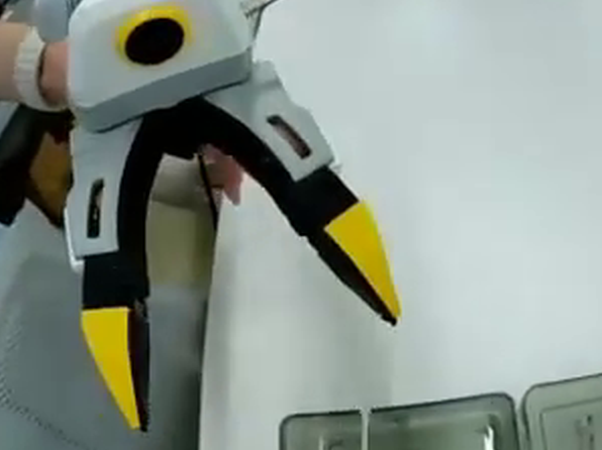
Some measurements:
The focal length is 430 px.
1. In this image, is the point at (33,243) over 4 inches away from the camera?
Yes.
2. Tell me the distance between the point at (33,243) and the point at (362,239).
They're about 7.9 inches apart.
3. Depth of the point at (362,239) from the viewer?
The camera is 6.5 inches from the point at (362,239).
